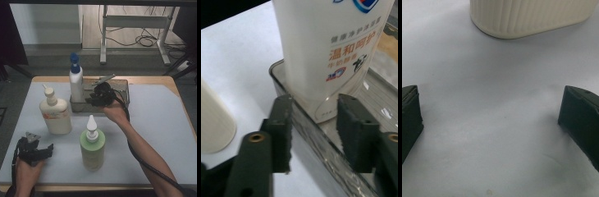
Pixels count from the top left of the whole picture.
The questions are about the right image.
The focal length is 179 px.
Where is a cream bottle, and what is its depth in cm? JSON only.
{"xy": [531, 15], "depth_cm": 11.4}
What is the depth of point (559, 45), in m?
0.128
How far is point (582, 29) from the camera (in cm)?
13.5
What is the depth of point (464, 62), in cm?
12.0
